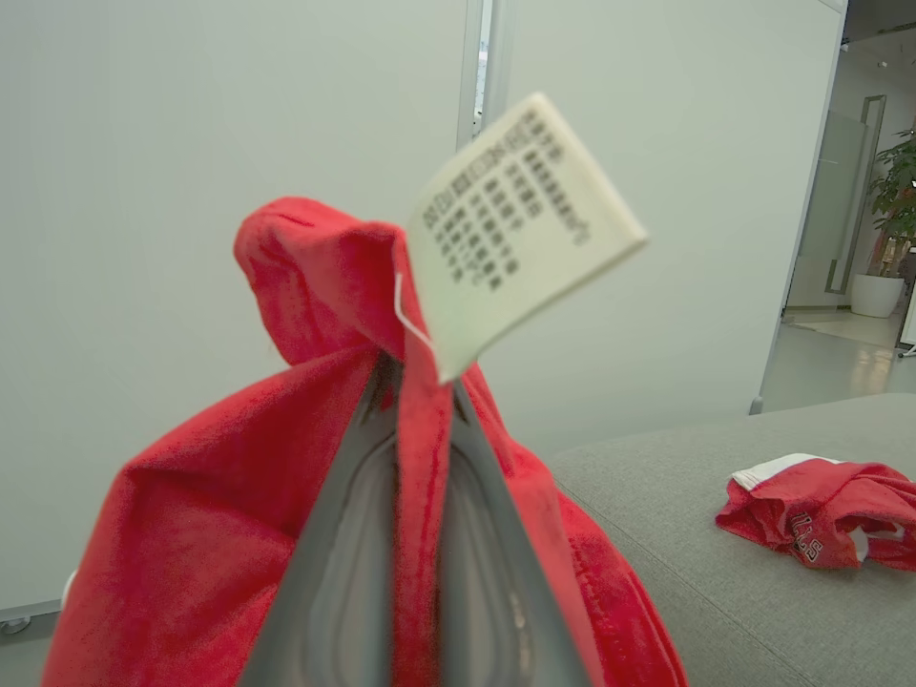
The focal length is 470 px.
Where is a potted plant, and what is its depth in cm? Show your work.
Position in the image: (910, 187)
Edges: (881, 316), (914, 128)
Span in the image = √((914 − 881)² + (316 − 128)²) = 191 px
Physical span ≈ 141.8 cm
Depth = focal length × physical span ÷ span in the image = 470 × 141.8 ÷ 191 = 348.9 cm
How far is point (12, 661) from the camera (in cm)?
61.9
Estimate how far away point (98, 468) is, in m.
0.64
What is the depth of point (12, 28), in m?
0.49
